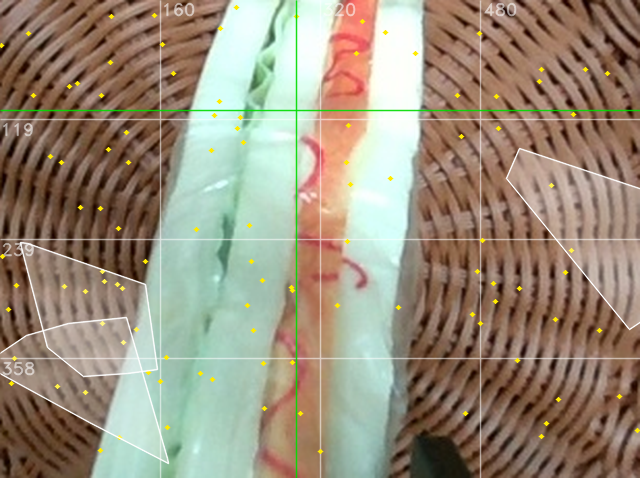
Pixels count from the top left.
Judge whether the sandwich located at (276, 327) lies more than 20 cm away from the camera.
no
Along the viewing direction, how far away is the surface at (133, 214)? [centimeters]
It's roughly 23.6 cm from the lens.
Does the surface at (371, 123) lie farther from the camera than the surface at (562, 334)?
no
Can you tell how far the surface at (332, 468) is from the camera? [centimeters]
About 13.7 cm.
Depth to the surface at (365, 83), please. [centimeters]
It's 17.7 cm away.
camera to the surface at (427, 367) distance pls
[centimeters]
Approximately 24.5 cm.
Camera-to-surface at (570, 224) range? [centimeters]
It's 23.5 cm away.
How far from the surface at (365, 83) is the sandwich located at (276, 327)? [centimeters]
Roughly 6.2 cm.
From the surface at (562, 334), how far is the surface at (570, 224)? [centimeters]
About 3.3 cm.
